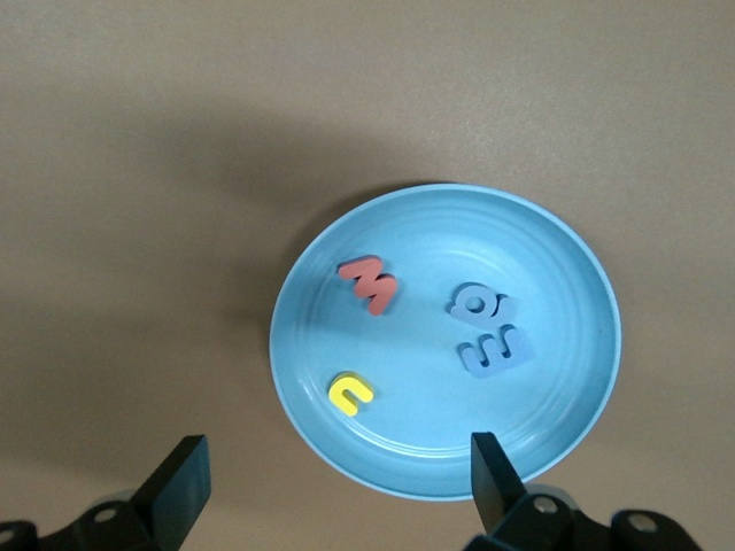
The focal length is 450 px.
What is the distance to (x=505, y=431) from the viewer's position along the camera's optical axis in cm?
27.9

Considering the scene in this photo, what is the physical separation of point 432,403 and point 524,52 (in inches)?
8.12

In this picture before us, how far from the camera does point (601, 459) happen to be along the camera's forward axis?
0.291m

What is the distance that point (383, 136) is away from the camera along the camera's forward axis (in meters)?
0.240

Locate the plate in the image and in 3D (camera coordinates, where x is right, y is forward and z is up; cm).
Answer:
(574, 402), at (12.2, 26.3, -7.5)

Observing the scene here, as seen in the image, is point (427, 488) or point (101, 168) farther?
point (427, 488)

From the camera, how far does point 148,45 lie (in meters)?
0.233

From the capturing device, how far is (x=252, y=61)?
0.233m

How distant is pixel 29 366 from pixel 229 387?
0.446 feet

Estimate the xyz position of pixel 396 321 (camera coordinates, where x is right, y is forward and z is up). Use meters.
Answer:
(0.016, 0.267, -0.027)

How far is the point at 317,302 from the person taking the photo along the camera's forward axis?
0.858ft

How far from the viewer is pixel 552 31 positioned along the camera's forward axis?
0.221 meters

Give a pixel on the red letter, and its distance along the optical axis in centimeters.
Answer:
(371, 285), 25.5 centimeters

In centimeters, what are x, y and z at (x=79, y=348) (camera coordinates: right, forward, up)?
(-19.0, 28.8, -4.7)

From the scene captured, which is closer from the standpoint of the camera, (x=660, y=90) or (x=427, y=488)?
(x=660, y=90)

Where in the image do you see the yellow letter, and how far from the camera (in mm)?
[351,393], 280 mm

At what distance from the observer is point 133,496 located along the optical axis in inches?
4.45

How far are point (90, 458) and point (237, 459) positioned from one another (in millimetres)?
107

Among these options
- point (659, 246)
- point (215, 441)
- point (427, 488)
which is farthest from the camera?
point (215, 441)

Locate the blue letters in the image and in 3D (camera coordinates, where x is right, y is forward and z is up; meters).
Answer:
[488, 326], at (0.070, 0.263, -0.029)
